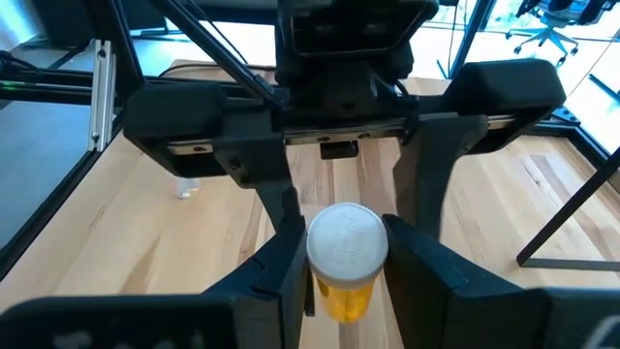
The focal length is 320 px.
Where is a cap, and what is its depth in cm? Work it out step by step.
Location: (347, 234)
Endpoints: (347, 203), (347, 288)
Size in the image = 288 - 203 = 85 px
Physical size ≈ 2.6 cm
Distance from the camera = focal length · physical size / size in the image = 320 · 2.6 / 85 = 9.8 cm
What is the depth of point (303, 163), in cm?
43.8
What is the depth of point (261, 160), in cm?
14.4
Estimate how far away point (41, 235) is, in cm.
32.5
